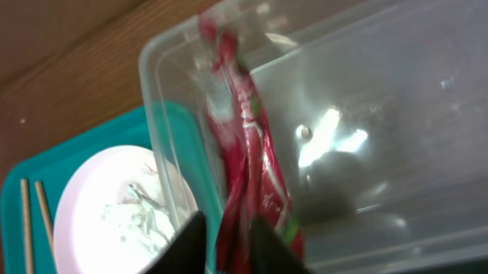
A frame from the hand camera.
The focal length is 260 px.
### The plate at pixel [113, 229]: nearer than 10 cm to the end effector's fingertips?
no

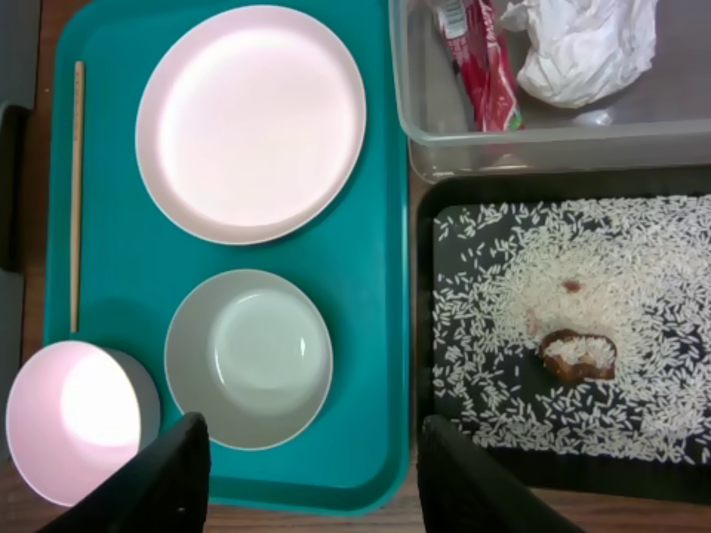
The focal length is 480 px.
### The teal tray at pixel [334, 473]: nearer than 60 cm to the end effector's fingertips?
yes

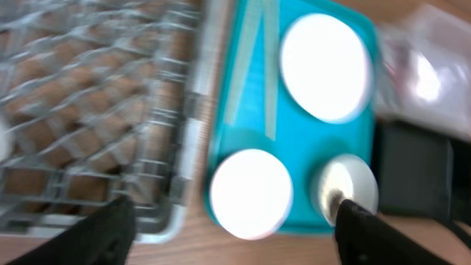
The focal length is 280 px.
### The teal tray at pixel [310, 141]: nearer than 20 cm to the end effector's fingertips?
no

